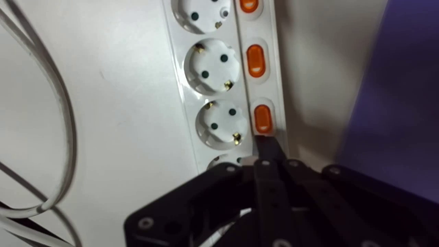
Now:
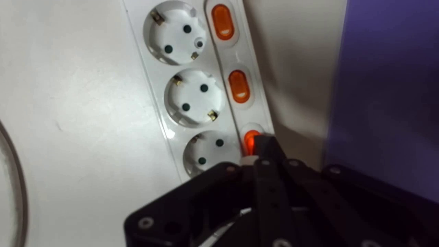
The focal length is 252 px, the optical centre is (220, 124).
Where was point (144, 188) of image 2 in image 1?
[171, 137]
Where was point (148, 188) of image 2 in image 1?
[174, 138]
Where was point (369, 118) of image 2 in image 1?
[399, 95]
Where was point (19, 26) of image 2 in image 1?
out of view
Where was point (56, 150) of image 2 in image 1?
[99, 95]
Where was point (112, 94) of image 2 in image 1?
[148, 49]
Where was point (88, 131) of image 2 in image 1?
[126, 81]
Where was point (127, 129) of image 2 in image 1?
[159, 82]
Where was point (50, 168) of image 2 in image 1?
[95, 111]
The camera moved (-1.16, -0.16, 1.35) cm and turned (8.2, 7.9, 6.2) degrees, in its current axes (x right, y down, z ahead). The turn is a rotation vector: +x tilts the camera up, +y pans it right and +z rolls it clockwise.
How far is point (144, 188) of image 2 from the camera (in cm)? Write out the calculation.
Same point in image 1: (171, 137)
Lens distortion: small
Without the rotation = (171, 137) rotated by (-8.2, -7.9, -6.2) degrees = (136, 182)
Shift in x = 136 - 144 = -8 px, too small to triangulate
Estimated depth ≈ 21.1 cm
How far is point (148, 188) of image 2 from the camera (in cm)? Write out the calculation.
Same point in image 1: (174, 138)
Lens distortion: small
Without the rotation = (174, 138) rotated by (-8.2, -7.9, -6.2) degrees = (140, 183)
Shift in x = 140 - 148 = -8 px, too small to triangulate
Estimated depth ≈ 21.1 cm
